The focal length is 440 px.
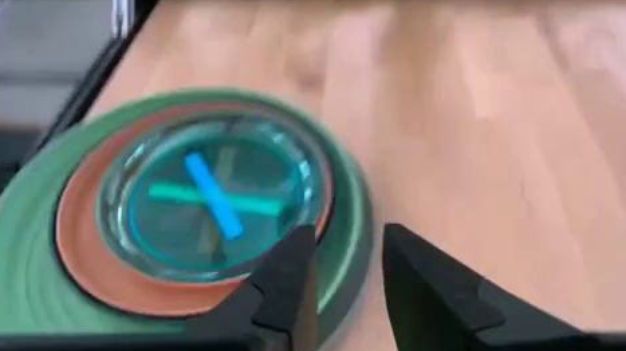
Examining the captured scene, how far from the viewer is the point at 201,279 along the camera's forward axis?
25.0 centimetres

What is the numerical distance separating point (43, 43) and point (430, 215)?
2339 millimetres

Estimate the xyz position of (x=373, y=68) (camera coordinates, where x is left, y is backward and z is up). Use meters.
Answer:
(-0.062, -0.455, 0.110)

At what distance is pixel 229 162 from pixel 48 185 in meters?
0.133

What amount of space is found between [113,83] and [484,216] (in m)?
0.383

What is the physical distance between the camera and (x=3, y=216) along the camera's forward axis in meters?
0.285

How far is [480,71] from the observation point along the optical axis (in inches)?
17.58

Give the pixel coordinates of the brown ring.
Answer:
(83, 237)

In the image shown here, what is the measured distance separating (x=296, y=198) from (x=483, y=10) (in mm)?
382

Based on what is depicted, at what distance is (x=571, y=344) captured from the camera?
0.042 m

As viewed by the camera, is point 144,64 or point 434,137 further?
point 144,64

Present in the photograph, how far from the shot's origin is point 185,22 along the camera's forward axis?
1.765 ft

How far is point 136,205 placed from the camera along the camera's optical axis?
11.67 inches

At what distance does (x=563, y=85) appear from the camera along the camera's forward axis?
1.400 ft

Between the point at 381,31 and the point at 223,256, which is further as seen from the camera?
the point at 381,31

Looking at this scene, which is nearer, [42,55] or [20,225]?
[20,225]

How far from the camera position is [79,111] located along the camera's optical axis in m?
0.419

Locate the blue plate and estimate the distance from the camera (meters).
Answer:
(211, 194), 0.307 meters

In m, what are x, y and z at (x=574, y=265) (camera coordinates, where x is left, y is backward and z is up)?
(-0.176, -0.295, -0.061)
